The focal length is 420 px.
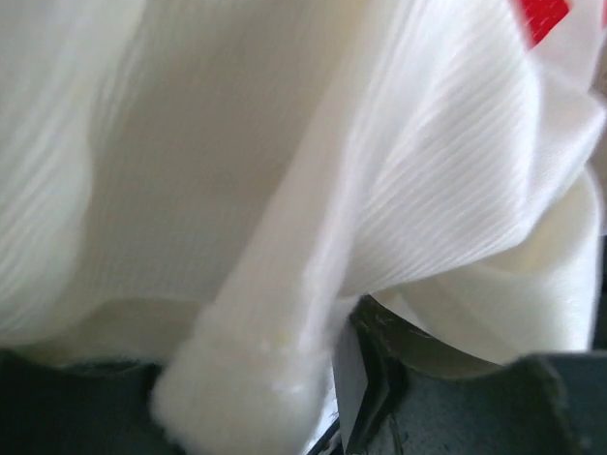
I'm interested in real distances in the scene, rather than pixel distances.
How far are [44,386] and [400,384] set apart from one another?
1.59 inches

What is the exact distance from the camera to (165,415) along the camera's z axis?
63mm

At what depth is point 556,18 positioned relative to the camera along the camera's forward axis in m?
0.11

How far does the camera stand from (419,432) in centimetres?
5.5

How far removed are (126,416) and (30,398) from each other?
1.7 centimetres

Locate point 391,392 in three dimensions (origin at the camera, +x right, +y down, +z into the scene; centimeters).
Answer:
(1.3, 2.4, 6.1)

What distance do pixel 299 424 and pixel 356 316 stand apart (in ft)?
0.11

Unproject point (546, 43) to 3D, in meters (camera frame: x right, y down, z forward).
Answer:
(0.065, -0.050, 0.114)

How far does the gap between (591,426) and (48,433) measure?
0.151 ft

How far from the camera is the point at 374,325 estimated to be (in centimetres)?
9.3

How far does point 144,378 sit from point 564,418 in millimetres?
50

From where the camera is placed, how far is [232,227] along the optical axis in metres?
0.08

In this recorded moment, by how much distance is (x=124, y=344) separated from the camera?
7.8 cm

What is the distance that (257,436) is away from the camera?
0.232 feet

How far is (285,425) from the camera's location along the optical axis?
0.235 ft

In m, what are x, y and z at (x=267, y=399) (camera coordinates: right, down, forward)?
(-0.006, 0.030, 0.071)

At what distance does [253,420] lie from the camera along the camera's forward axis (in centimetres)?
7.1
